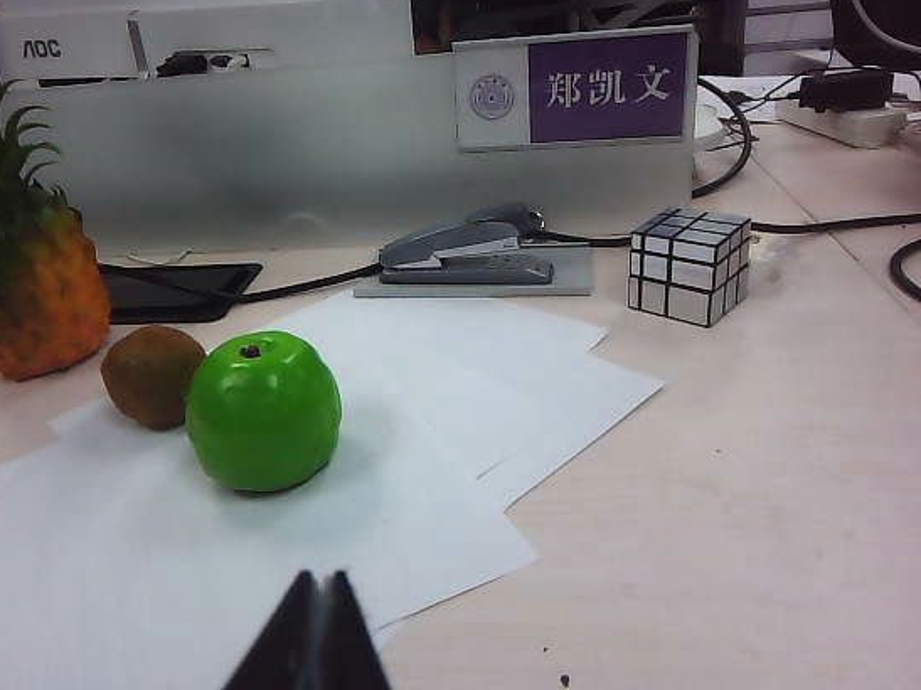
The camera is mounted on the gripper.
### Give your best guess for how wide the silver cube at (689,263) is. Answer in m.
0.078 m.

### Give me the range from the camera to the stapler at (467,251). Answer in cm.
59.1 cm.

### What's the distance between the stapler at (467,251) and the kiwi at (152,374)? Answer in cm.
25.9 cm.

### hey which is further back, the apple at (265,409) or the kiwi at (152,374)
The kiwi.

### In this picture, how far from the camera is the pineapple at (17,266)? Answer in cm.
49.6 cm.

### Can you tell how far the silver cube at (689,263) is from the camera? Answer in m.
0.492 m.

